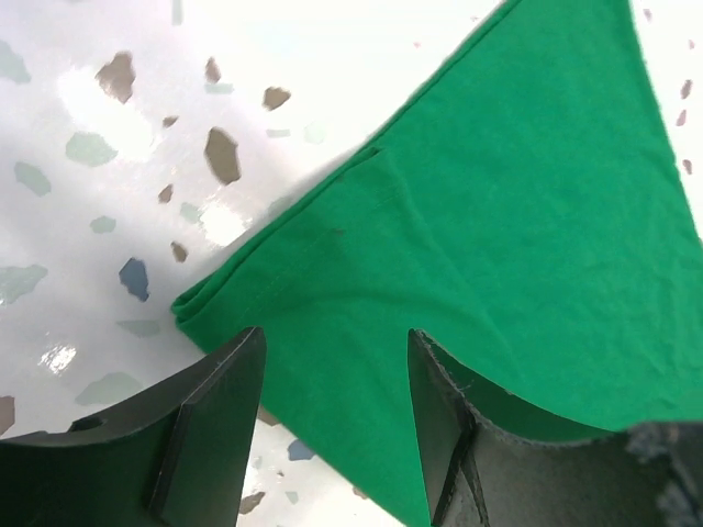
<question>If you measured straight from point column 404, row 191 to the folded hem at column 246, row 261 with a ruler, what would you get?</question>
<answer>Going straight from point column 404, row 191 to the folded hem at column 246, row 261 covers 8.2cm.</answer>
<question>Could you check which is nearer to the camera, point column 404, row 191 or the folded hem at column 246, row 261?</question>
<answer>Measured from the camera, the closer of point column 404, row 191 and the folded hem at column 246, row 261 is the folded hem at column 246, row 261.</answer>
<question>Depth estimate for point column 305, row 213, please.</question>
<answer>The camera's distance to point column 305, row 213 comes out to 18.2cm.</answer>
